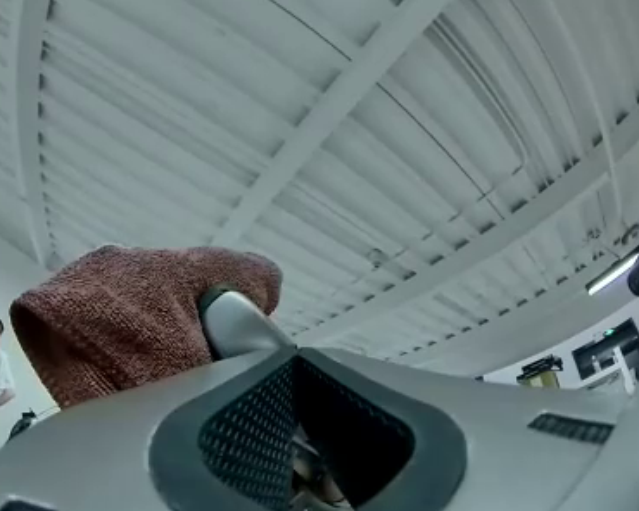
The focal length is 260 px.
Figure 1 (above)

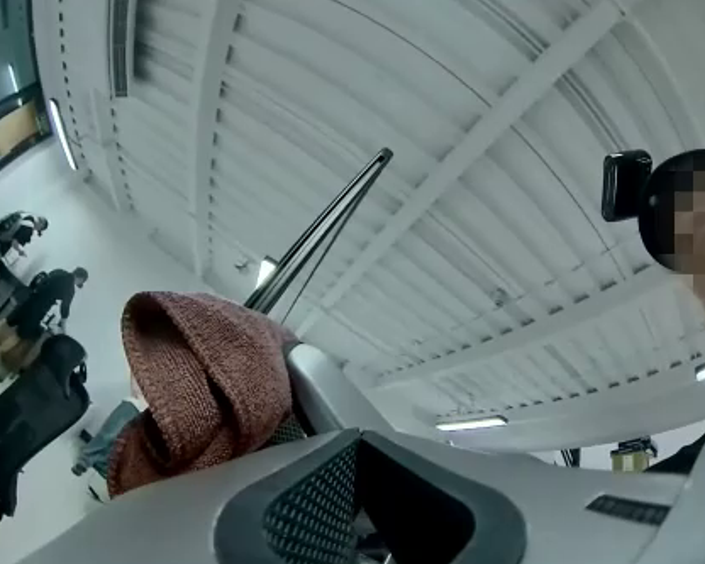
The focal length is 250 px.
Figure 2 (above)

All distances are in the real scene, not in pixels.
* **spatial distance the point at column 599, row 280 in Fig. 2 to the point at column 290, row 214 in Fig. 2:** 2.5 m
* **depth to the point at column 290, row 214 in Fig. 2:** 2.2 m
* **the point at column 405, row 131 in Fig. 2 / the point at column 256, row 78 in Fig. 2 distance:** 1.0 m
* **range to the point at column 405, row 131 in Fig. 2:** 1.3 m
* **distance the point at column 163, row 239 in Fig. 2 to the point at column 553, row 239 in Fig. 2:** 4.6 m
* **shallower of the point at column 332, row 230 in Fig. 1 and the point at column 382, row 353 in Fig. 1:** the point at column 332, row 230 in Fig. 1
